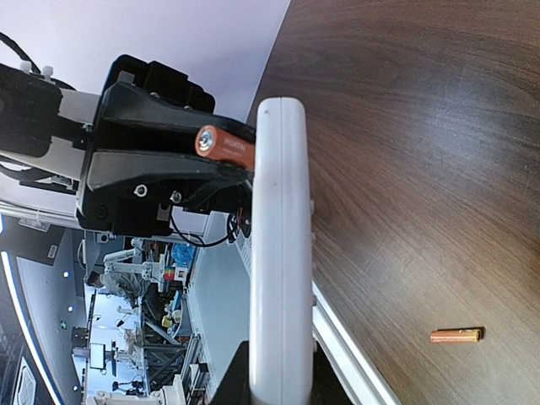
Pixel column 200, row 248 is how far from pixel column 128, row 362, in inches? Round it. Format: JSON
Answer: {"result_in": 108}
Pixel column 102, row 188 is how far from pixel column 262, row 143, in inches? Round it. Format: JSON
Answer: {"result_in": 3}
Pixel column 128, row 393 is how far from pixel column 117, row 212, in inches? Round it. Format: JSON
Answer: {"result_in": 155}
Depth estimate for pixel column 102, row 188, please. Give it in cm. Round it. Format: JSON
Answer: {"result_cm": 11}
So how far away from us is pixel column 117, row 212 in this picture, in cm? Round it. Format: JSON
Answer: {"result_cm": 14}
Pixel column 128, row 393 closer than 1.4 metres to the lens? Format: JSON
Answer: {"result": false}
